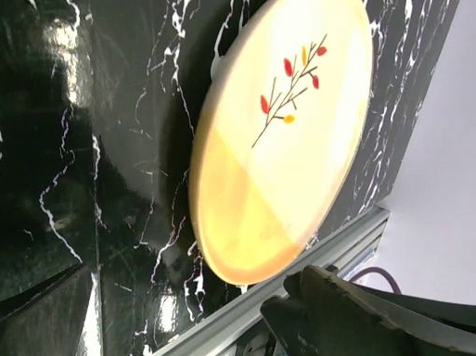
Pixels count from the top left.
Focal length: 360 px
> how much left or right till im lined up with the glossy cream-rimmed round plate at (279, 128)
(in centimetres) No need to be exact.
5 cm right.
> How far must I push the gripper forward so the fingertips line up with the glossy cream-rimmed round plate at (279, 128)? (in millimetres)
116 mm.
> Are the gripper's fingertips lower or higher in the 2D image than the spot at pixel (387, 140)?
Lower.
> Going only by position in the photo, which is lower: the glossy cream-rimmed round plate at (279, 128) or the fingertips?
The fingertips.
